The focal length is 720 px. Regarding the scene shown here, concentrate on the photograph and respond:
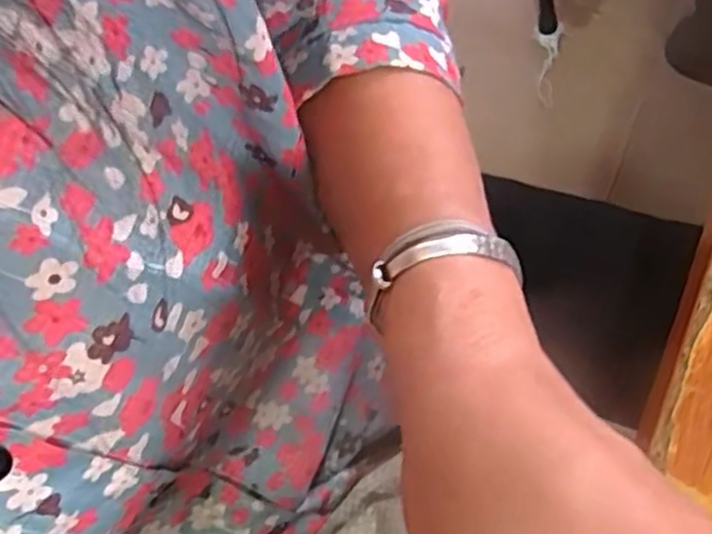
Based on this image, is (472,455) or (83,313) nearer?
(472,455)

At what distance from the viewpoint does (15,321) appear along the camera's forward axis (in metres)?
0.198

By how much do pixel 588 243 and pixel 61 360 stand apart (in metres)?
0.351

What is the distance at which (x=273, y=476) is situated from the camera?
0.335 metres

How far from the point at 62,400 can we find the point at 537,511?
0.136m

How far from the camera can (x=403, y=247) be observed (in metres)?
0.215

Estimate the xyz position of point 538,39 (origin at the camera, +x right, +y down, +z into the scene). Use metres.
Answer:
(0.242, -0.298, 0.953)

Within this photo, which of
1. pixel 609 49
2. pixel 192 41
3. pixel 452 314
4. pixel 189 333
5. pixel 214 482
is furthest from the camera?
pixel 609 49

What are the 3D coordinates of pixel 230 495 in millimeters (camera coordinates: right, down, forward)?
(-55, 102, 322)

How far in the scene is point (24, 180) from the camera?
0.185m

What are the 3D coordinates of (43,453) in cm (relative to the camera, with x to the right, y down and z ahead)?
(-8.7, 5.3, 21.3)

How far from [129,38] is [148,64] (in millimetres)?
10

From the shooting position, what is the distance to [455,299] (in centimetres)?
19.9

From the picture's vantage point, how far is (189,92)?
23.7 centimetres

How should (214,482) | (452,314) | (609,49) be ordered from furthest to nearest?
(609,49) > (214,482) > (452,314)

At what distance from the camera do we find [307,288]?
1.084 ft

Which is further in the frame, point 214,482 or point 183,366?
point 214,482

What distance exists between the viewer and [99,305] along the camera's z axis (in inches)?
8.14

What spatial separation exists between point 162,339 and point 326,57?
110 millimetres

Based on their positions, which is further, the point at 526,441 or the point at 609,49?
the point at 609,49

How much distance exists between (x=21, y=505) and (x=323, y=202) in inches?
5.35

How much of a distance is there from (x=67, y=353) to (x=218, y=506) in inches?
5.52

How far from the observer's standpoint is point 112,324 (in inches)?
8.33
